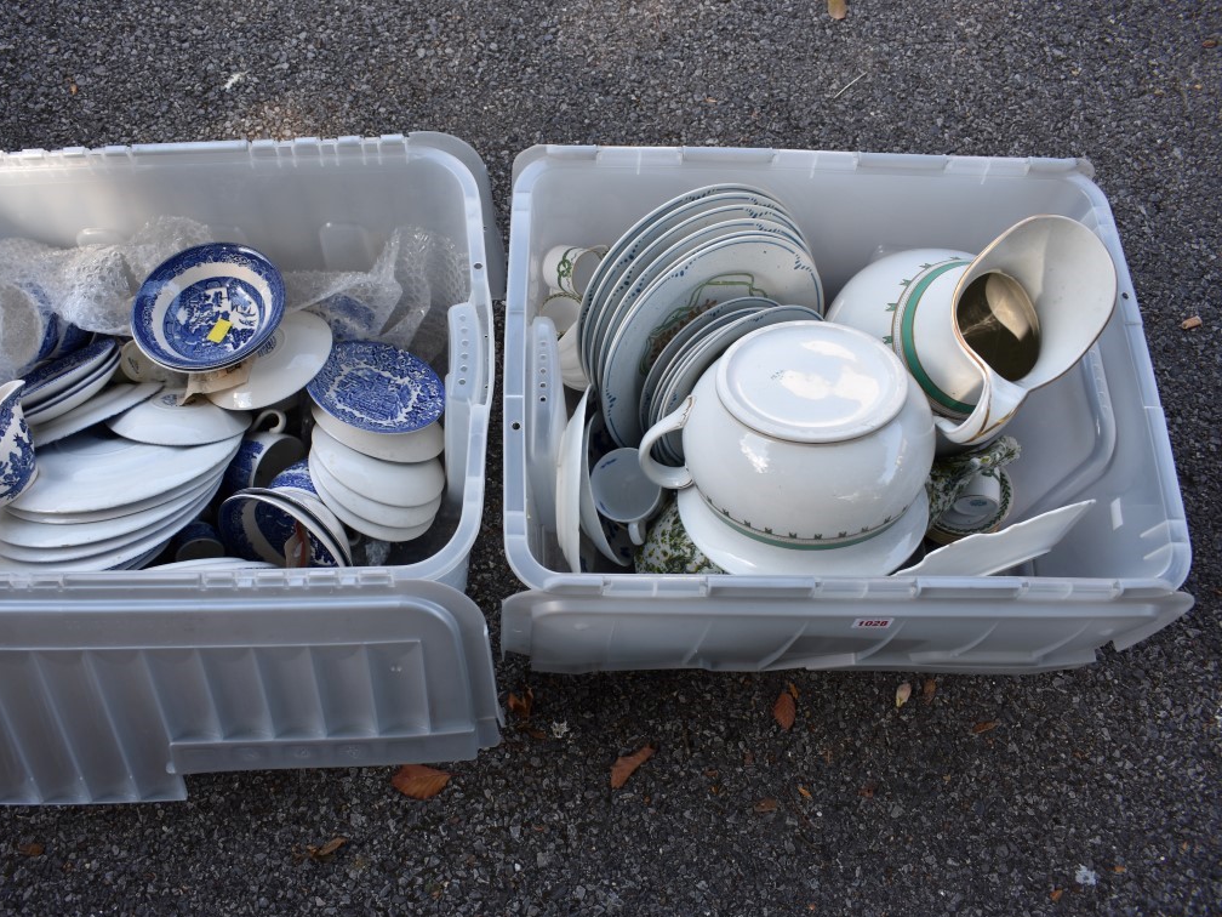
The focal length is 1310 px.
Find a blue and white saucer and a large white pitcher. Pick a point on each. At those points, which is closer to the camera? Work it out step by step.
Blue and white saucer: at (209, 307), depth ≈ 123.3 cm
Large white pitcher: at (988, 319), depth ≈ 108.6 cm
Comparison: 108.6 < 123.3
Closer: large white pitcher
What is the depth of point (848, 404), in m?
0.983
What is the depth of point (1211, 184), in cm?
150.4
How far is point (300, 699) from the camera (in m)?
1.081
